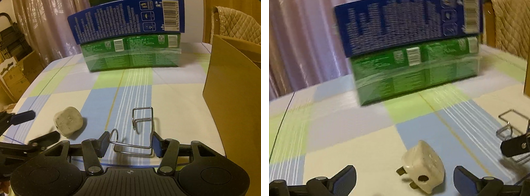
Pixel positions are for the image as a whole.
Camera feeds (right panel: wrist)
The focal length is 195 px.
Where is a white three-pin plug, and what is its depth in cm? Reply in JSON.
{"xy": [424, 170], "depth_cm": 17.0}
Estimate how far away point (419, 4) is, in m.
0.280
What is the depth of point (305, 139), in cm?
28.9
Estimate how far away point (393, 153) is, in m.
0.247
